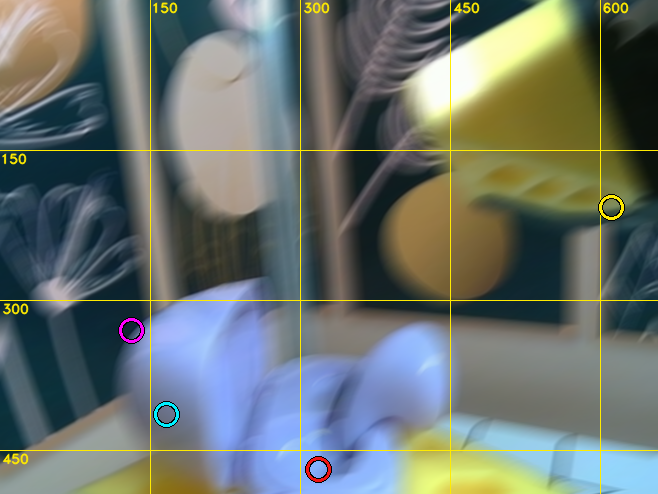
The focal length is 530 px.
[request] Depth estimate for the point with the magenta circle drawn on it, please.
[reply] approx. 594 millimetres
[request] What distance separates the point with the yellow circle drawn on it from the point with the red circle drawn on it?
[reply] approx. 107 millimetres
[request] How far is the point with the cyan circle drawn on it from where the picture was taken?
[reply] approx. 62 millimetres
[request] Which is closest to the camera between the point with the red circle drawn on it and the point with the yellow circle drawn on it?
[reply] the point with the red circle drawn on it
